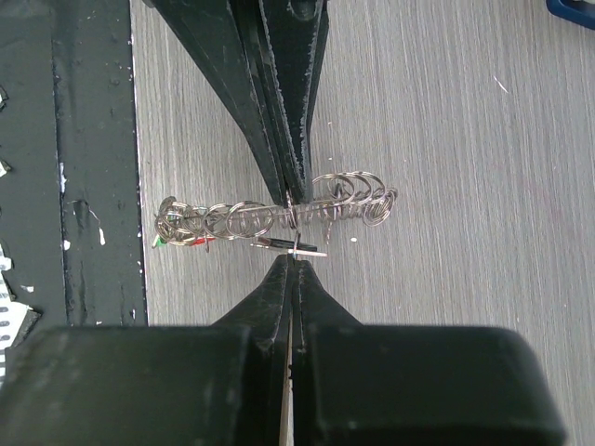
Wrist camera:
farthest of the surface at (463, 155) and the surface at (192, 86) = the surface at (463, 155)
estimated depth of the surface at (455, 222) = 37.3 centimeters
sensor-to-surface at (570, 224) distance = 40.5 centimeters
farther from lens, the surface at (95, 201) or the surface at (537, 200) = the surface at (537, 200)
camera depth of the surface at (125, 228) = 30.4 centimeters
the surface at (463, 155)–the surface at (455, 222) distance = 7.1 centimeters
